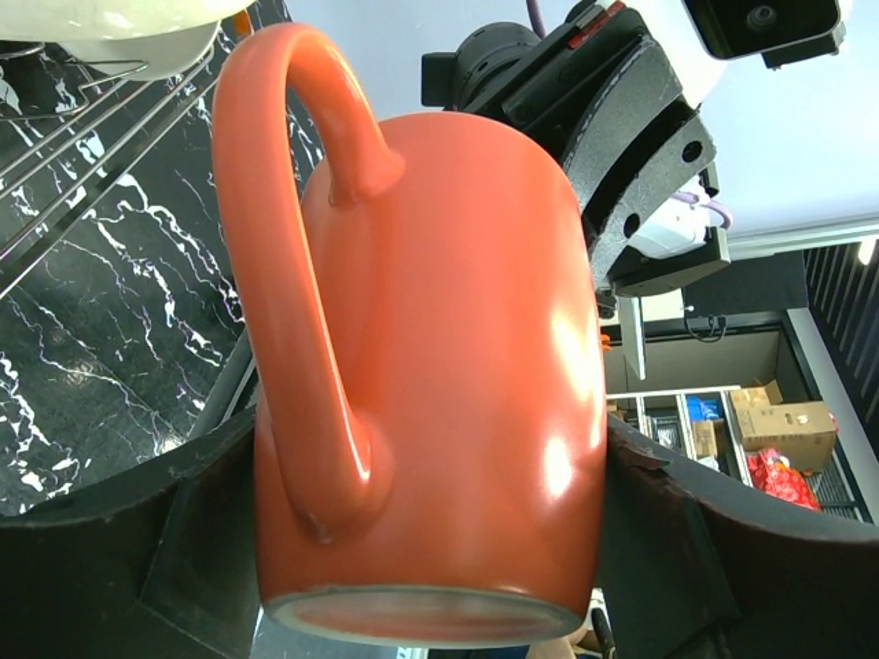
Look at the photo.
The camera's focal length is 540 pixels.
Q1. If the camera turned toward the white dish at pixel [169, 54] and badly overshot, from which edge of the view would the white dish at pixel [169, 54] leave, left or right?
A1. right

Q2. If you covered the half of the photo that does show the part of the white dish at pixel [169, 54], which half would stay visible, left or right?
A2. right

